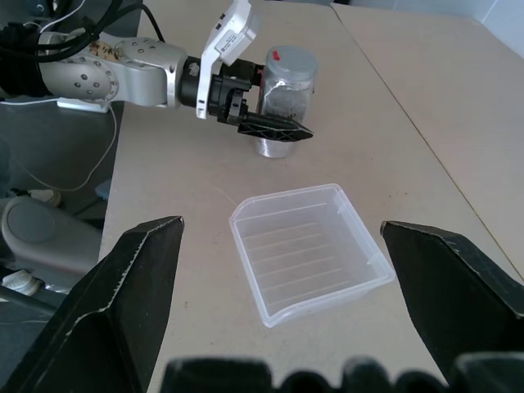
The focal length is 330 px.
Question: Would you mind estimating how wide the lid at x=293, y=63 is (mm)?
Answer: 49 millimetres

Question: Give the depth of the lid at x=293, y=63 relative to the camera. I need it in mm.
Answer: 297 millimetres

